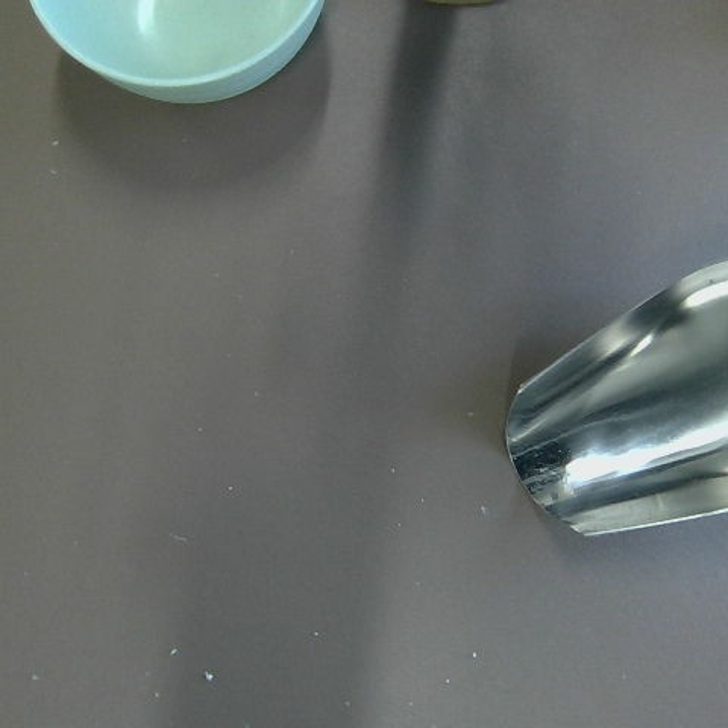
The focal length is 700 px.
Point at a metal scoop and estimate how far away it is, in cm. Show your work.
Position in the image: (681, 401)
Edges: (663, 290), (706, 516)
Size in the image = sqrt((706 - 663)^2 + (516 - 290)^2) = 230 px
True size ≈ 9.4 cm
Distance = focal length * true size / size in the image = 700 * 9.4 / 230 = 28.6 cm
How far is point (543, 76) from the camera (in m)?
0.332
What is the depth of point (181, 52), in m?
0.339
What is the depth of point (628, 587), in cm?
30.8
